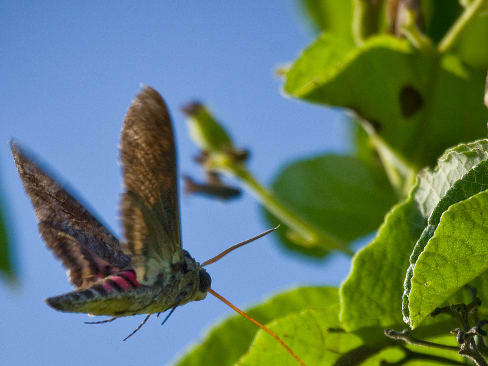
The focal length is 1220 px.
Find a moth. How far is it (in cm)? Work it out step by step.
Position in the image: (142, 224)
Edge pixels: (121, 315), (144, 87)
Span in the image = √((144 - 121)² + (315 - 87)²) = 229 px
Actual span ≈ 5.1 cm
Depth = focal length × actual span / span in the image = 1220 × 5.1 / 229 = 27.2 cm
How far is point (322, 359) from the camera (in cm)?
34.8
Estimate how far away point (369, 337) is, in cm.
34.4
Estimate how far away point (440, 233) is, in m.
0.279
